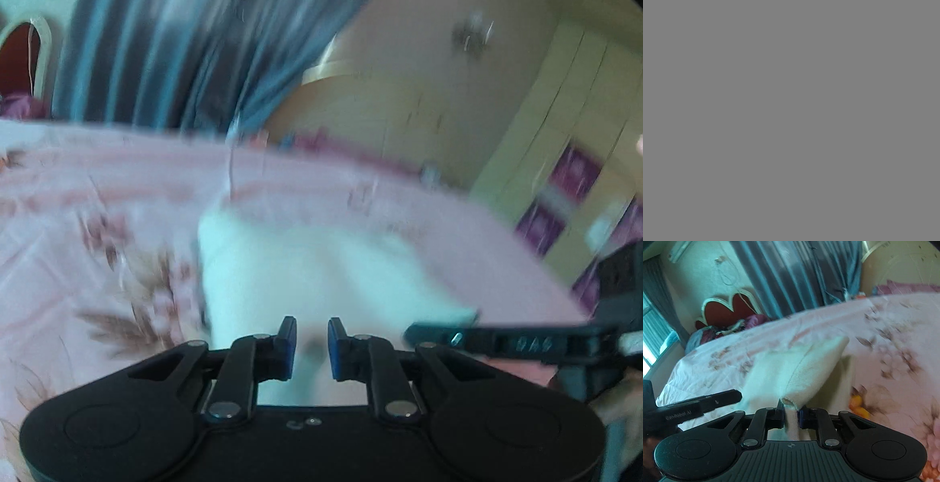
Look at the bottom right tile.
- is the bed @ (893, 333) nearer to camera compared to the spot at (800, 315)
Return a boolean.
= true
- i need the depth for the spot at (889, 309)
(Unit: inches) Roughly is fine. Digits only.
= 12
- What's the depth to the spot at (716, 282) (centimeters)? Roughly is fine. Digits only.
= 143
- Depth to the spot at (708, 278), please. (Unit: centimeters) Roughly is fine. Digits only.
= 139
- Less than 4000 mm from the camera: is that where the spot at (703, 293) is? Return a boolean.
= true
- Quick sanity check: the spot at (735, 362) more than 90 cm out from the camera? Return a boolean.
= false
